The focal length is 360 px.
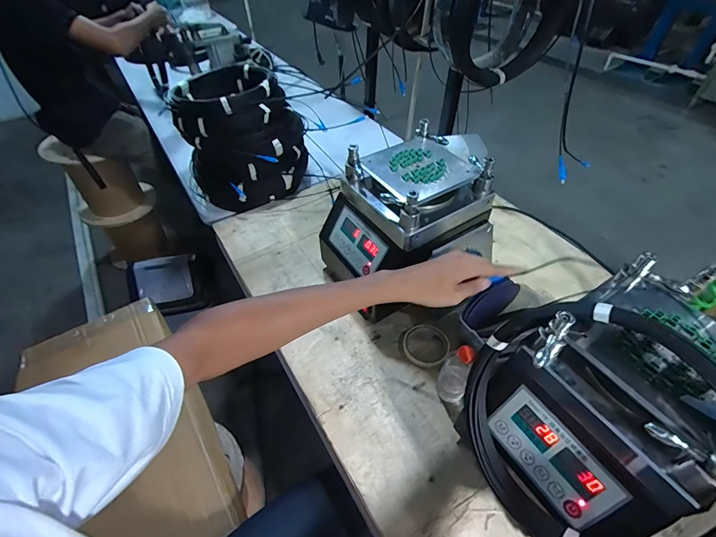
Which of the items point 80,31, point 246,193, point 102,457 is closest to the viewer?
point 102,457

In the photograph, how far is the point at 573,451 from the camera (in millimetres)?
431

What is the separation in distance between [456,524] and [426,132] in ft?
2.270

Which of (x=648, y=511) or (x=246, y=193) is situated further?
(x=246, y=193)

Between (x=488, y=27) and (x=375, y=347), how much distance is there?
3.097 ft

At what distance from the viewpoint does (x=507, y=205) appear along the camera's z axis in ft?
3.364

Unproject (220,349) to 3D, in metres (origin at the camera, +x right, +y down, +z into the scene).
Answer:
(-0.151, 0.088, 0.394)

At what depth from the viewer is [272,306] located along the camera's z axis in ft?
1.417

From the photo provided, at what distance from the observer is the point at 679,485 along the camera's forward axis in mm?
353

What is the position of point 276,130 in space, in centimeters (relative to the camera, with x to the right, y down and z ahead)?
(-20.9, -35.5, 92.6)

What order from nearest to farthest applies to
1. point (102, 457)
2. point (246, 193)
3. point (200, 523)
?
point (102, 457), point (200, 523), point (246, 193)

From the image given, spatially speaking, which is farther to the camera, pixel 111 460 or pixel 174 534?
pixel 174 534

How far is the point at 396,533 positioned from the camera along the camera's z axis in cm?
50.7

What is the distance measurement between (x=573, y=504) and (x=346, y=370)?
0.394 metres

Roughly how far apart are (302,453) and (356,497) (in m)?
0.787

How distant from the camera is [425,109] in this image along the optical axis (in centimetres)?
140.4

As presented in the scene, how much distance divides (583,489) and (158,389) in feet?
1.571

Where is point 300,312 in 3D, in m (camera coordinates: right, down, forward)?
(-0.072, 0.055, 0.445)

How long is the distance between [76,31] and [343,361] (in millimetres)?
1472

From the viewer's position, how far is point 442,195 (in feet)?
2.060

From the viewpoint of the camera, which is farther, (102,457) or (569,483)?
(569,483)

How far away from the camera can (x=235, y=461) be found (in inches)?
39.98

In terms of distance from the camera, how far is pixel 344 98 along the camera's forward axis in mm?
1391
